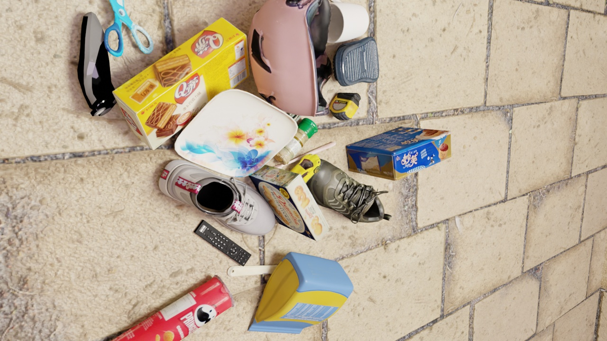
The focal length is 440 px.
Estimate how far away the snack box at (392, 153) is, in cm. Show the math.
Edges: (348, 170), (450, 135)
True size parallel to the image plane ≈ 26.0 cm
Size in the image = sqrt((450 - 348)^2 + (170 - 135)^2) = 108 px
Depth = focal length * true size / size in the image = 440 * 26.0 / 108 = 105.9 cm
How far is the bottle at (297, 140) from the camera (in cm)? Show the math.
Edges: (312, 121), (277, 161)
True size parallel to the image plane ≈ 11.5 cm
Size in the image = sqrt((312 - 277)^2 + (161 - 121)^2) = 53 px
Depth = focal length * true size / size in the image = 440 * 11.5 / 53 = 95.5 cm
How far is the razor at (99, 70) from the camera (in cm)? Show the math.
Edges: (84, 15), (101, 115)
True size parallel to the image plane ≈ 15.9 cm
Size in the image = sqrt((101 - 84)^2 + (115 - 15)^2) = 101 px
Depth = focal length * true size / size in the image = 440 * 15.9 / 101 = 69.3 cm
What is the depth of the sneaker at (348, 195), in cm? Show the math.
Edges: (310, 177), (390, 217)
True size parallel to the image plane ≈ 20.3 cm
Size in the image = sqrt((390 - 310)^2 + (217 - 177)^2) = 89 px
Depth = focal length * true size / size in the image = 440 * 20.3 / 89 = 100.4 cm
